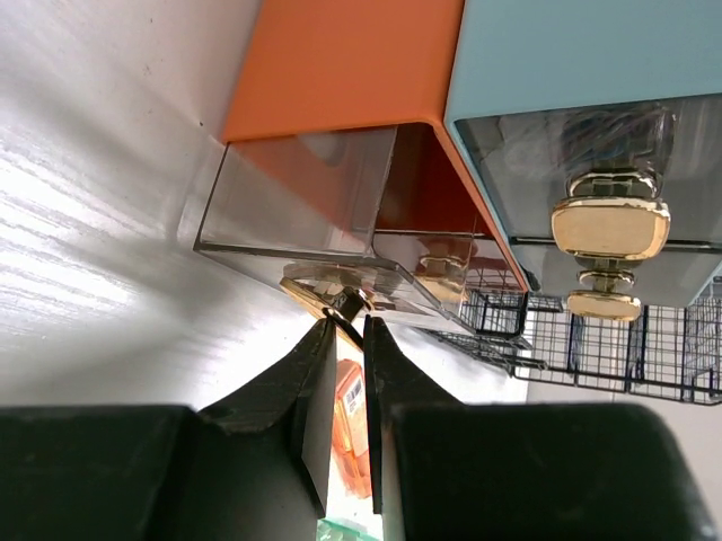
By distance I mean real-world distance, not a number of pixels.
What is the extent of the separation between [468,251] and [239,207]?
0.346ft

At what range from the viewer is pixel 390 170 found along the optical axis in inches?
4.25

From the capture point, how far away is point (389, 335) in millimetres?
121

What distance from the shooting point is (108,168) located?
4.47 inches

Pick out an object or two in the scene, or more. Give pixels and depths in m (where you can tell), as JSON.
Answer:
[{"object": "gold knob", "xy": [327, 301], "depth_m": 0.136}, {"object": "clear drawer", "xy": [295, 215]}]

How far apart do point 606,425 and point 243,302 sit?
0.461ft

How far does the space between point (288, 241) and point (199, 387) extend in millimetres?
63

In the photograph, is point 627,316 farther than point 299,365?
Yes

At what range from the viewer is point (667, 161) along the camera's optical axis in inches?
4.01

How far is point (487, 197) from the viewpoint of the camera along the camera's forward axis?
0.447ft

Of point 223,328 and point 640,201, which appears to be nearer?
point 640,201

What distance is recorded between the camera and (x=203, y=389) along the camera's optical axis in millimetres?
146

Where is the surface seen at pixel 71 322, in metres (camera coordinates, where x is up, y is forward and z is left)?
(-0.011, 0.108, 0.072)

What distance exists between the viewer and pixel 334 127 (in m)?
0.117

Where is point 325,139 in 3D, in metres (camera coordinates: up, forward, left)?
(0.037, 0.120, 0.010)

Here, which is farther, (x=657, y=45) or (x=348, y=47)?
(x=348, y=47)

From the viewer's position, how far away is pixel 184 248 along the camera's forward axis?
0.445 feet

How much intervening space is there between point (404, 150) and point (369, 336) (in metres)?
0.050
